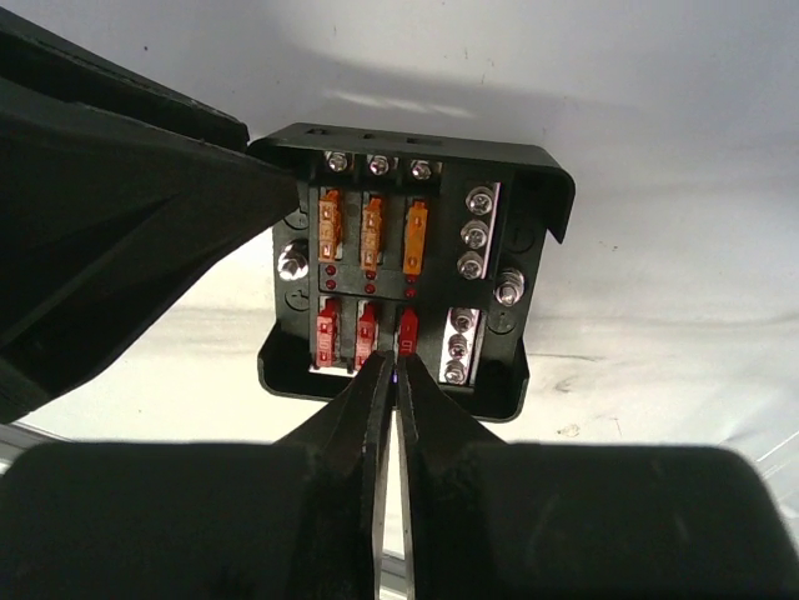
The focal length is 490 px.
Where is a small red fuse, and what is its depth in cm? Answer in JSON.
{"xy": [326, 319], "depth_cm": 14.8}
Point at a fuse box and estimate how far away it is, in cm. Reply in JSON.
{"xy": [408, 249], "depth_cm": 13.7}
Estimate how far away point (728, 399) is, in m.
0.19
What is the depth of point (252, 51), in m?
0.14
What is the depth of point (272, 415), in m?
0.21
